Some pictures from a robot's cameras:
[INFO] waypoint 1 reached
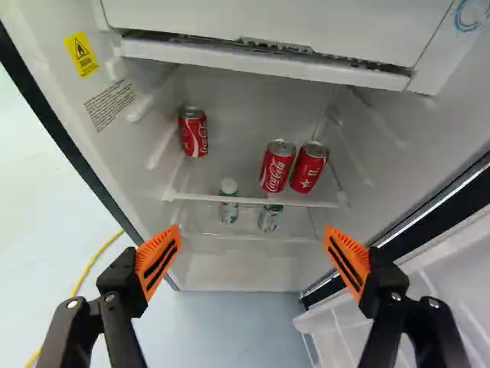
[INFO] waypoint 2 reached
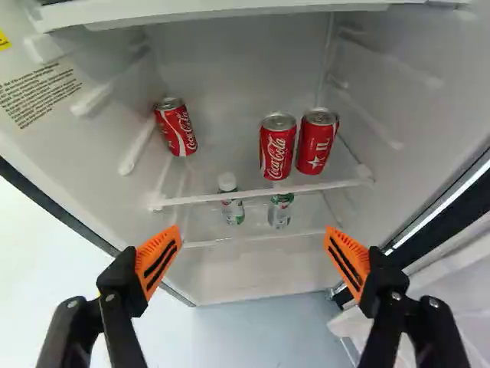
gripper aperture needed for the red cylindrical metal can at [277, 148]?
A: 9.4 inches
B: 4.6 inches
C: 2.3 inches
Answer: C
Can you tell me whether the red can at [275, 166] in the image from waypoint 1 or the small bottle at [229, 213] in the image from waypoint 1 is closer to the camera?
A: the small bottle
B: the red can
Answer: B
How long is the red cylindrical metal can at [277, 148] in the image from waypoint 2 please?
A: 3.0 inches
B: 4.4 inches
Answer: B
